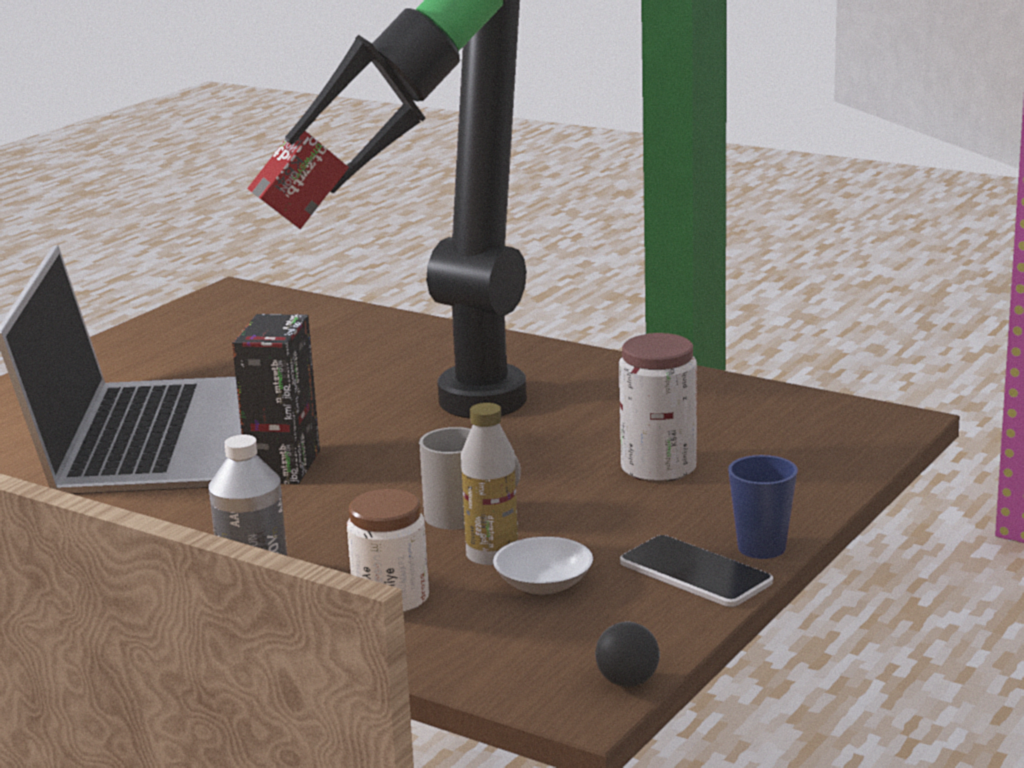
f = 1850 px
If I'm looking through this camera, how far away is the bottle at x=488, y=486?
1.82 m
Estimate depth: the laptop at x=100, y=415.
2.22 m
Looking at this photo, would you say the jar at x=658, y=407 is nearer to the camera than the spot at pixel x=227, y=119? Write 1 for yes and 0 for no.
1
